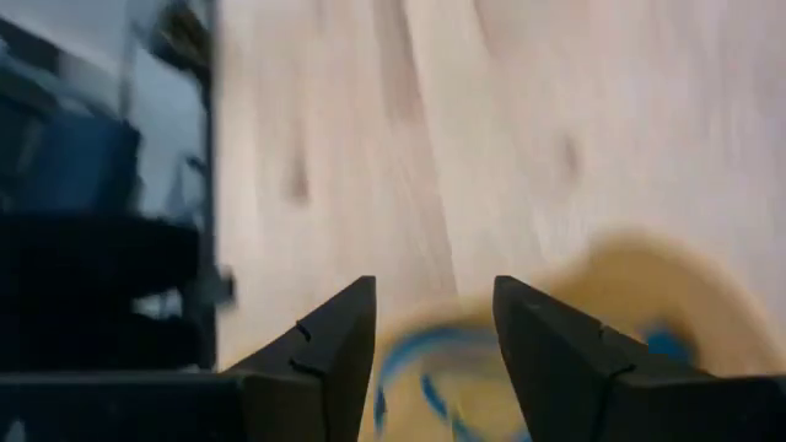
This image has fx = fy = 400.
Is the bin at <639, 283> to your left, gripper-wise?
no
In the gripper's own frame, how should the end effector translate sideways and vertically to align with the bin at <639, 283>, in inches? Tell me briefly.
You'd move 3.9 inches right and 1.3 inches down.
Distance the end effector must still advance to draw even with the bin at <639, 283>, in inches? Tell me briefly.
2.4 inches ahead.
